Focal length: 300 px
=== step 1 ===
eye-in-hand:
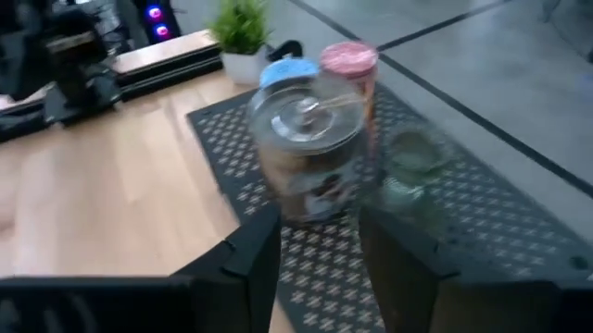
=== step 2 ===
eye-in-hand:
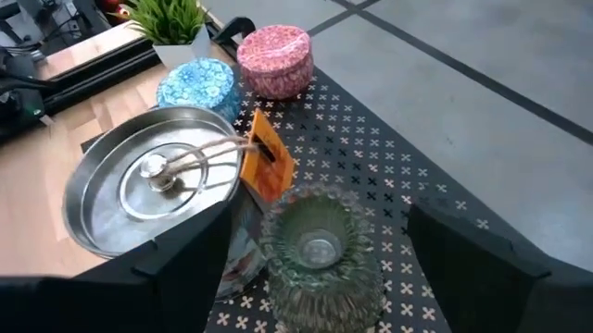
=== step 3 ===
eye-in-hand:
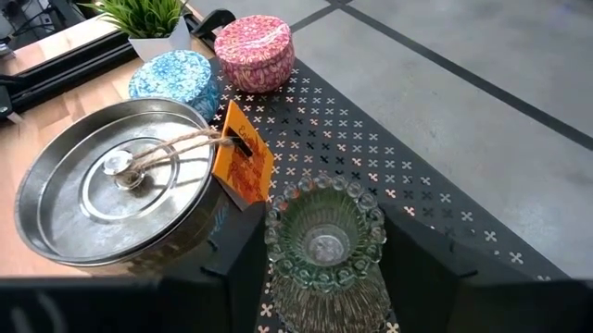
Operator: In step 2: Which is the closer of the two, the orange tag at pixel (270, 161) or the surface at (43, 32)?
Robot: The orange tag at pixel (270, 161)
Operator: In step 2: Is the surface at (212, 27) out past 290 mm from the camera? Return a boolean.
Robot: True
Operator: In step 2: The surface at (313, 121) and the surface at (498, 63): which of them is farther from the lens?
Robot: The surface at (498, 63)
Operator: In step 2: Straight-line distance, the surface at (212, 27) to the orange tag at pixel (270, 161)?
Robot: 500 mm
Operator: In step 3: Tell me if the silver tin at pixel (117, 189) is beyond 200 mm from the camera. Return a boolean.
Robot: False
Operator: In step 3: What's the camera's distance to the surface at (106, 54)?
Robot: 507 mm
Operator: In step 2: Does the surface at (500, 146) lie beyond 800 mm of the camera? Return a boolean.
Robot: True
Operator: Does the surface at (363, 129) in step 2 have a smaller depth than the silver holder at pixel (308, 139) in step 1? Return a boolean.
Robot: False
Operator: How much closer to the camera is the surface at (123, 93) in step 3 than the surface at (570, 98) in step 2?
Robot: 899 mm
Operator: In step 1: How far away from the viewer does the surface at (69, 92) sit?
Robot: 523 mm
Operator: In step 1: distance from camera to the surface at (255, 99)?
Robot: 203 mm
